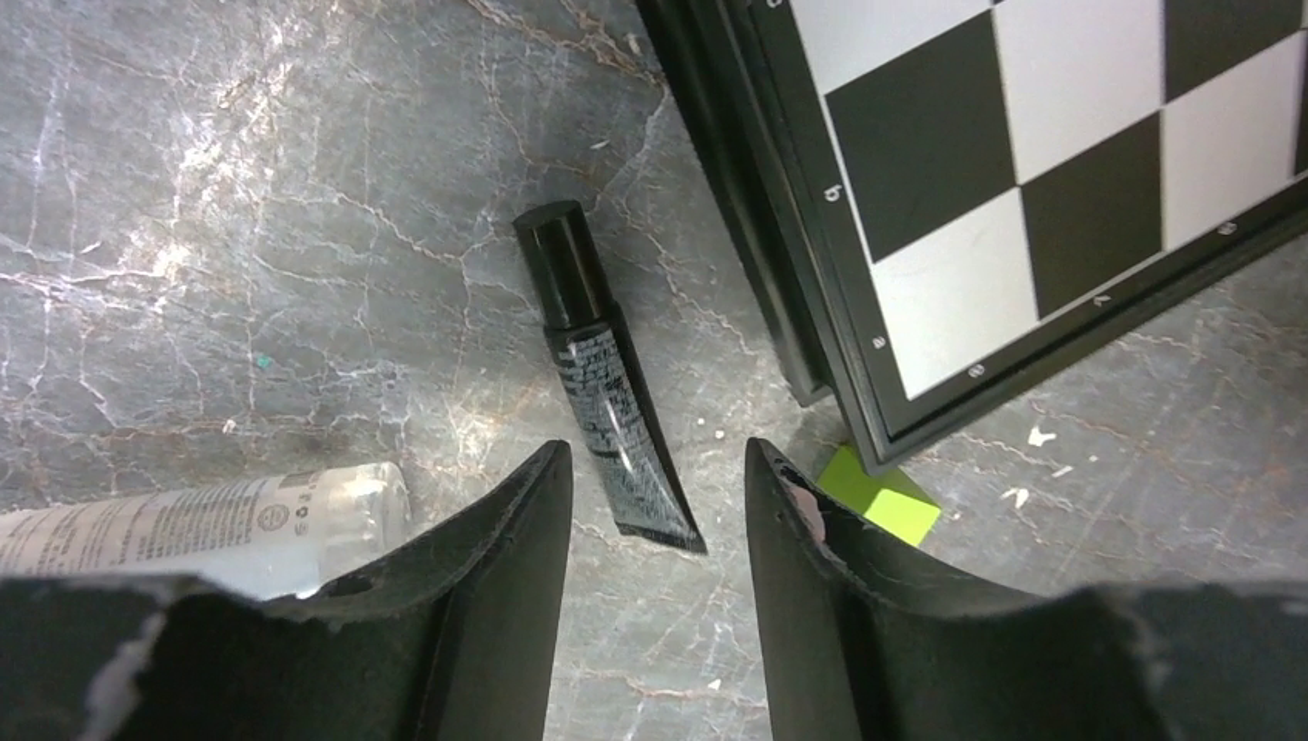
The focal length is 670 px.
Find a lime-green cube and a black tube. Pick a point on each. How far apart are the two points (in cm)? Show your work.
Lime-green cube: pixel (883, 497), depth ≈ 18.5 cm
Black tube: pixel (593, 351), depth ≈ 14.1 cm
Difference across the image ≈ 8.5 cm
Depth difference = 18.5 - 14.1 = 4.4 cm
Distance = √(difference across the image² + depth difference²) = √(8.5² + 4.4²) = 9.6 cm
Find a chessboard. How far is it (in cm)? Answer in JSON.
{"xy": [1046, 145], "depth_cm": 13.4}
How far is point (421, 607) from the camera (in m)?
0.06
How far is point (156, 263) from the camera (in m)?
0.13
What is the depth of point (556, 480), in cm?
12.3
